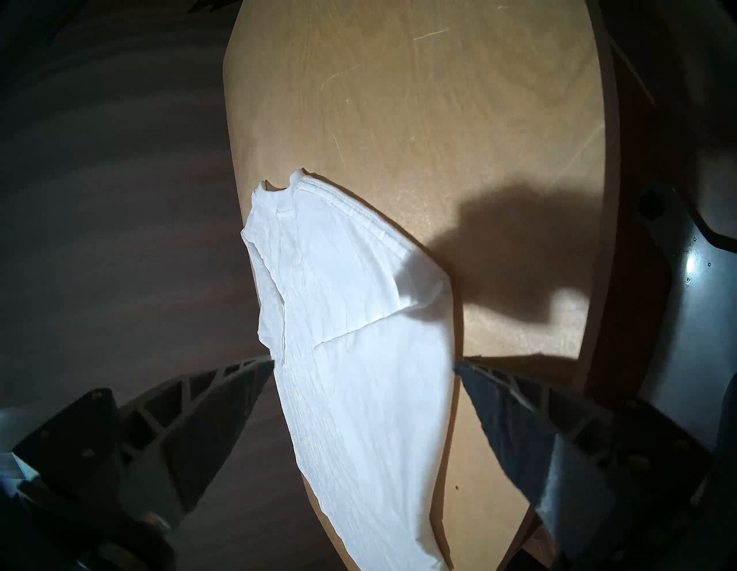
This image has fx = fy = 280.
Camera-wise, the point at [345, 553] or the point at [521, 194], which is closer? the point at [521, 194]
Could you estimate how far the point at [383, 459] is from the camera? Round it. ~21 cm
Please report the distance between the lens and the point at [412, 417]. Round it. ~16 cm
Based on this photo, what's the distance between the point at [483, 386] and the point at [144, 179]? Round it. ~111 cm
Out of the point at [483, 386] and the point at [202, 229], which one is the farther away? the point at [202, 229]
